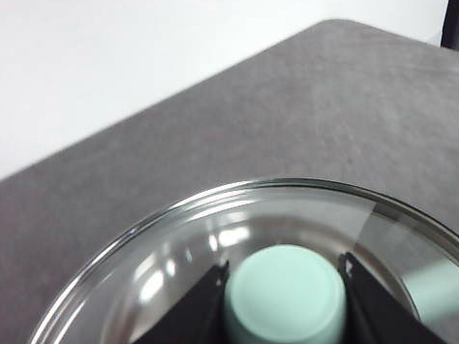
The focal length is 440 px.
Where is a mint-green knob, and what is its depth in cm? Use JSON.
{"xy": [285, 304], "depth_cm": 9.5}
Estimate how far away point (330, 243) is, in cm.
16.8
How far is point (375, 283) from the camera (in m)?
0.101
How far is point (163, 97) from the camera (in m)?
0.644
